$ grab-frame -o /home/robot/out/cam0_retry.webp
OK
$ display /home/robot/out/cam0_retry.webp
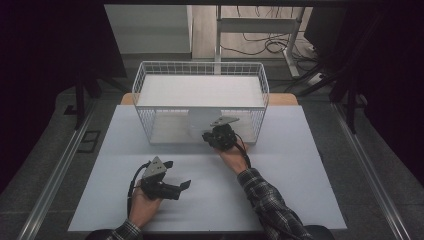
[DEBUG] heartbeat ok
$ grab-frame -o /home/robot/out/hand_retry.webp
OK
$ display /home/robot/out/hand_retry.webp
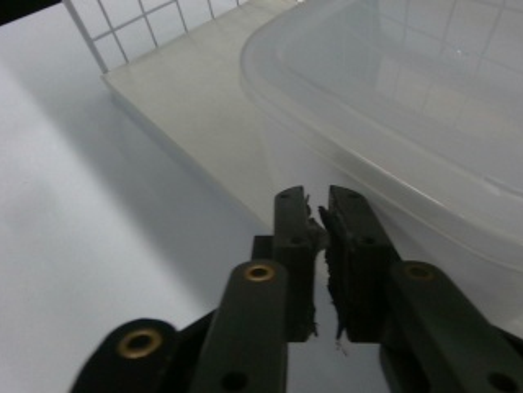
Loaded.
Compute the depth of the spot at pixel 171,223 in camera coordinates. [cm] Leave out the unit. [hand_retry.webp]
18.2

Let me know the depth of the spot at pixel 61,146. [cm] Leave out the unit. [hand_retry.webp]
22.8

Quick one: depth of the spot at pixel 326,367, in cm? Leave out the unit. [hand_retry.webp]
13.3

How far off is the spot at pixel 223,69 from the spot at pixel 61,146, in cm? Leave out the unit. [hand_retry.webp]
11.1

